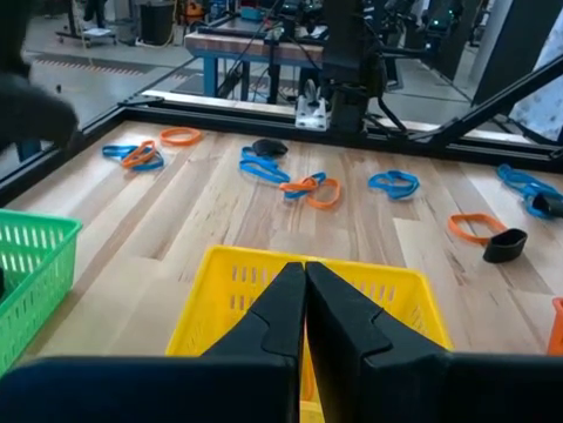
The camera sees the point at (x=226, y=295) at a depth of 0.28 metres.
The camera sees the point at (x=87, y=26) at a depth of 4.98 metres.
The camera sees the point at (x=85, y=25) at a depth of 4.96 metres.
The camera sees the point at (x=176, y=51) at a depth of 5.15 metres.
